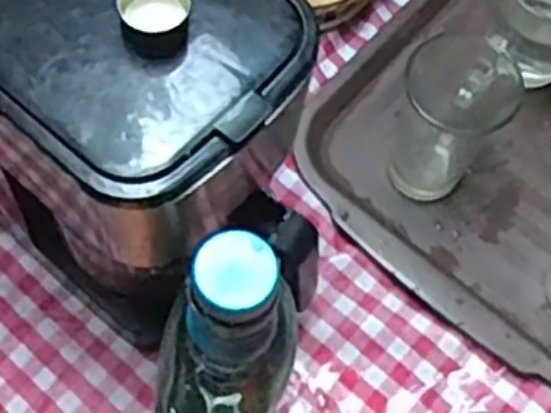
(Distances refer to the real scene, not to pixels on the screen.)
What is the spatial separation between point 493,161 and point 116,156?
1.199 feet

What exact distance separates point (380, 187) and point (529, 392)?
16.9cm

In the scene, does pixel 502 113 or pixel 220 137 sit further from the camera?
pixel 502 113

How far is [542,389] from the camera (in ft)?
1.901

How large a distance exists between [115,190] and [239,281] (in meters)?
0.084

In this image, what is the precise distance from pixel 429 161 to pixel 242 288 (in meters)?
0.367

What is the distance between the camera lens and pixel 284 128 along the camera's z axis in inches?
24.89

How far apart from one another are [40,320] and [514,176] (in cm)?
34.9

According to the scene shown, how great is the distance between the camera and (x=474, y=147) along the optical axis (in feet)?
2.141

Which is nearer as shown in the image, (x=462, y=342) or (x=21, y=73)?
(x=21, y=73)

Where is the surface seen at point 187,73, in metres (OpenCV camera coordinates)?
(-0.038, -0.057, 0.378)

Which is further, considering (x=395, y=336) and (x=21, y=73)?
(x=395, y=336)

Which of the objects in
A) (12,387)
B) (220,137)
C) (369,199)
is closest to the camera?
(220,137)

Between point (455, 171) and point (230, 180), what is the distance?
0.218 m

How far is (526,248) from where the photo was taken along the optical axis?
0.627 m

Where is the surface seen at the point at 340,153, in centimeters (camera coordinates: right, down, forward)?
(4.7, -3.8, 63.7)

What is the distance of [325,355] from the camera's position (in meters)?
0.585

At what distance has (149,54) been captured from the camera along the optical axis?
380 mm

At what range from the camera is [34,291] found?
0.590 m

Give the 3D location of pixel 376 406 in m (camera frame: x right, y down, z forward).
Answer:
(0.065, 0.129, 0.577)

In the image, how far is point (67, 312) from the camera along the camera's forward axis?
586mm

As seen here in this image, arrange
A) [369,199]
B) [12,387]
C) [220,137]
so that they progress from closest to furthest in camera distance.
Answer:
1. [220,137]
2. [12,387]
3. [369,199]

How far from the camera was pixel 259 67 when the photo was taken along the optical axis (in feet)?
1.256
